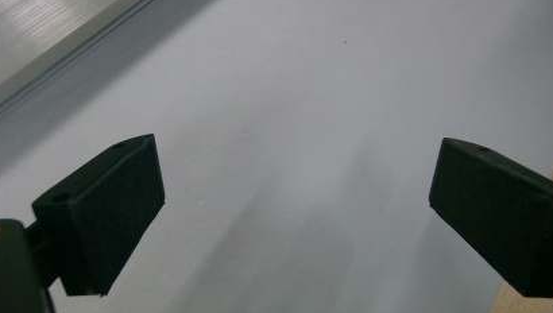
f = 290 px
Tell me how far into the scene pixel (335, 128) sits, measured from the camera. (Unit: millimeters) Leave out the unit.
155

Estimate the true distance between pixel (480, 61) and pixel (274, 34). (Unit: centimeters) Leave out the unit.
12.6

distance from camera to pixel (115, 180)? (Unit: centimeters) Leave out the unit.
7.3

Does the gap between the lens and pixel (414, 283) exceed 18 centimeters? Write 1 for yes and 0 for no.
0

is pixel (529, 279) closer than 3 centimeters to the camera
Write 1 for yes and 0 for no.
0

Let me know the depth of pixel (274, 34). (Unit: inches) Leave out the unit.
7.6

